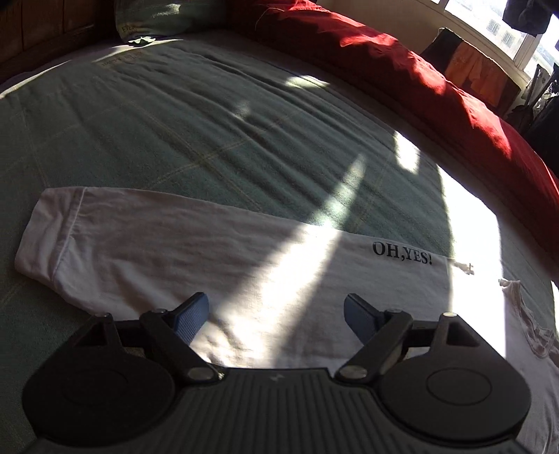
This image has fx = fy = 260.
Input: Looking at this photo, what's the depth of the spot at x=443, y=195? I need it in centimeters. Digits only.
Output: 36.8
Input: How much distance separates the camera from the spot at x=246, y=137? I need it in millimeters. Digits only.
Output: 292
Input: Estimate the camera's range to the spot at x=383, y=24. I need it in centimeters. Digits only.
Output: 141.5
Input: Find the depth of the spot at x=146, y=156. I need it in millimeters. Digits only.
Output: 230
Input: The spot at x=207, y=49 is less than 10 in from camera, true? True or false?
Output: false
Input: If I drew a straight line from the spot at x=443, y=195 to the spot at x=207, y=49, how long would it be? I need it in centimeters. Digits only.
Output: 58.8
